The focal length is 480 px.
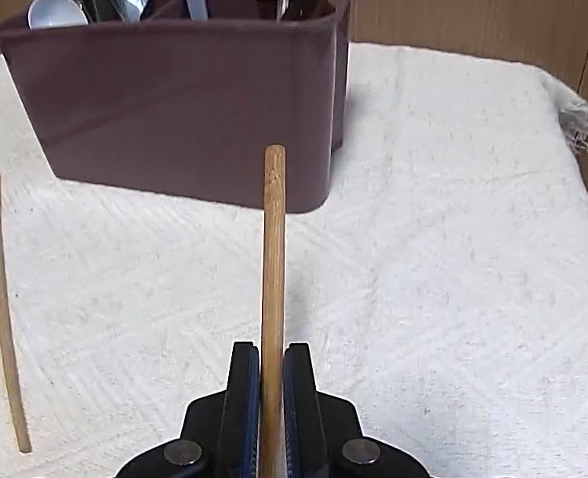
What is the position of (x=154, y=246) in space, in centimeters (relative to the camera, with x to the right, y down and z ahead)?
(-7.1, 0.4, 23.9)

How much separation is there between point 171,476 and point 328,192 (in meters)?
0.196

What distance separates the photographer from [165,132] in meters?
0.230

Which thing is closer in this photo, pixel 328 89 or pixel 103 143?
pixel 328 89

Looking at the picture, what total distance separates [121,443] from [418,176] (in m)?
0.205

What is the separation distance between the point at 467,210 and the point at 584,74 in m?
0.248

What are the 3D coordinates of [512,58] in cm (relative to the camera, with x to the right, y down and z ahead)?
(19.5, -15.8, 37.4)

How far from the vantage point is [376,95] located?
33.0cm

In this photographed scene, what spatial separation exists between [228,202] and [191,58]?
8.6 cm

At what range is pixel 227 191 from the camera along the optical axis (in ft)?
0.822

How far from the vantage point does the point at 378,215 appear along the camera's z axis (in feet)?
0.815

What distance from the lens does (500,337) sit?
19.5 centimetres

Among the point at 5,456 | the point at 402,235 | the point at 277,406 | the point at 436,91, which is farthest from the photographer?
the point at 436,91

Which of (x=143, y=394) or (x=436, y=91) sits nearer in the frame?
(x=143, y=394)

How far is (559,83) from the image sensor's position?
0.370 metres

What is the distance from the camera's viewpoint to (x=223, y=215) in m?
0.252

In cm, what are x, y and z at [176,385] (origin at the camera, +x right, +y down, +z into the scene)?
(-4.8, 6.0, 18.7)

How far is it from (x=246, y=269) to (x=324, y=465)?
0.153 m

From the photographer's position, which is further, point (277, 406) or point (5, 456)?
point (5, 456)

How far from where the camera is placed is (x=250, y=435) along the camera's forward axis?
0.293 feet

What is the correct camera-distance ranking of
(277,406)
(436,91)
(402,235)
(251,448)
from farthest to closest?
(436,91) → (402,235) → (277,406) → (251,448)

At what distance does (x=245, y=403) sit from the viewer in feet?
0.314

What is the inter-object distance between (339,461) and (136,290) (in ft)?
0.539
